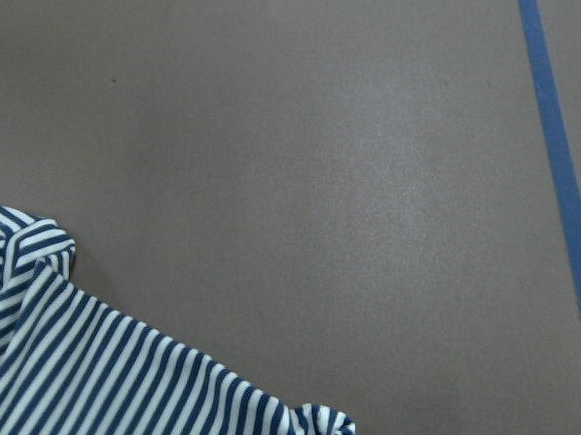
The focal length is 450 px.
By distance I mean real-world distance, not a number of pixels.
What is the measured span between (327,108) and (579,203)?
0.395 feet

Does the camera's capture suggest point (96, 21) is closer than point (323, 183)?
No

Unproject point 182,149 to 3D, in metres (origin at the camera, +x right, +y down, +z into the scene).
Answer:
(-0.051, -0.032, 0.215)

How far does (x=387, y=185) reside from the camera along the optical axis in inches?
7.97

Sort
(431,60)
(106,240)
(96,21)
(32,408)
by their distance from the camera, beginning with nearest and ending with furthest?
(32,408)
(106,240)
(431,60)
(96,21)

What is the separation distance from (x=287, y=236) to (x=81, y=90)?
0.135m

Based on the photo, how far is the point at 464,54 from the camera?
23.3 cm

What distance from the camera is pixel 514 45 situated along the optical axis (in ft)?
0.770

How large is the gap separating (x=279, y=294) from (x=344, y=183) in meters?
0.059

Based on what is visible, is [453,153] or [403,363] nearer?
[403,363]

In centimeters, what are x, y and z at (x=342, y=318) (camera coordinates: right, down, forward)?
(2.0, 4.0, 17.8)

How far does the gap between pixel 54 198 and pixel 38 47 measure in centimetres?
9.8

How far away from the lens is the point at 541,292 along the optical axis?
0.589ft

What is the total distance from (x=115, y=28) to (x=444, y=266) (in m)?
0.213

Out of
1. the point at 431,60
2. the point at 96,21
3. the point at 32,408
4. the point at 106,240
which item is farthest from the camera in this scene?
the point at 96,21

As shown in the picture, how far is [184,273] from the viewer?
0.188m

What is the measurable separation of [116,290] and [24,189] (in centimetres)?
7.1

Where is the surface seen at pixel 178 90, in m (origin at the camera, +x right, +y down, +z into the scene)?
(-0.057, -0.064, 0.230)

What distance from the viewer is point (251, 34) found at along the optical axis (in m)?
0.244

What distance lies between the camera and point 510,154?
0.680 feet

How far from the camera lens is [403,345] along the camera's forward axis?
0.173 meters

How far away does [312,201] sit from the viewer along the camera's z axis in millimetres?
200

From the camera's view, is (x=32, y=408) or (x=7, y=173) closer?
(x=32, y=408)
